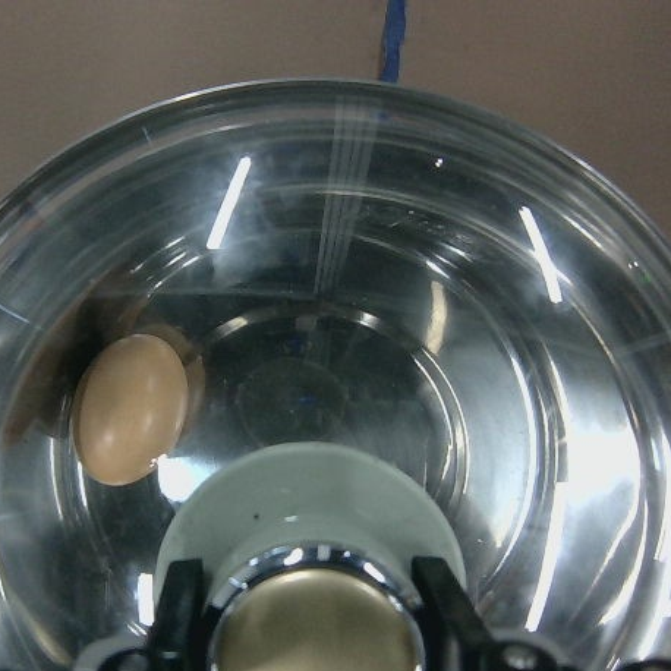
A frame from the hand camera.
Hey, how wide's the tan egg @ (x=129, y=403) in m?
0.041m.
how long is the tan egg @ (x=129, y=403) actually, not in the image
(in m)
0.059m.
